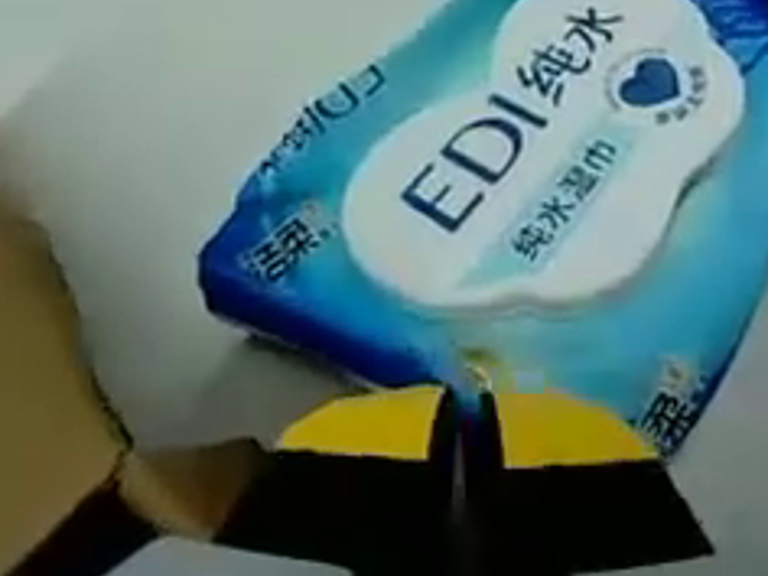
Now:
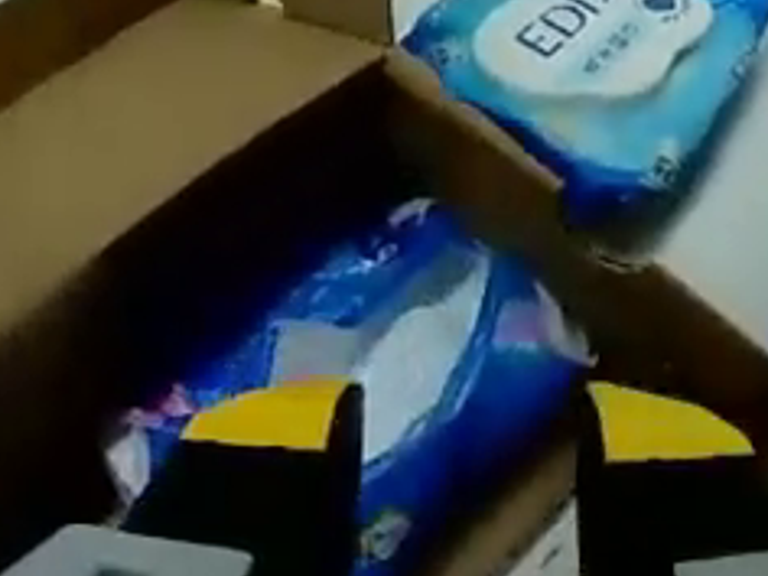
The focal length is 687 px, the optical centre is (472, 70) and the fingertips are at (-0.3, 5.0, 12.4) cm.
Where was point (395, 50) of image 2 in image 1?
[128, 456]
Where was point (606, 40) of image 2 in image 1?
[558, 182]
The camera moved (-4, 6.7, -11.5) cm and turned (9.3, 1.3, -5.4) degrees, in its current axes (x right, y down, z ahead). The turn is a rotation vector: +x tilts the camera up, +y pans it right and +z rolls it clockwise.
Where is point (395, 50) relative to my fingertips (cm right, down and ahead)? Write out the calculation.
In image 1: (128, 456)
Lens distortion: large, but it mostly cancels out here
With the camera's turn undone = (128, 456) rotated by (-9.3, -1.3, 5.4) degrees = (23, 584)
Shift in y = 584 − 50 = 534 px
Pixels from centre = 584 − 70 = 514 px
Depth = (focal length × move down − pixels from centre × move ahead) ÷ shift = (687 × 6.7 − 514 × (-11.5)) ÷ 534 = (4602.9 − (-5911)) ÷ 534 = 10513.9 ÷ 534 = 19.7 cm
Right of the camera = (x − centre x) × depth ÷ focal length = (395 − 472) × 19.7 ÷ 687 = -2.2 cm
Down from the camera = (y − centre y) × depth ÷ focal length = (50 − 70) × 19.7 ÷ 687 = -0.6 cm
From the fingertips = (right, down, depth) − fingertips = (-2.2, -0.6, 19.7) − (-0.3, 5.0, 12.4) = (-1.9, -5.6, 7.3) cm
Between the fingers? no
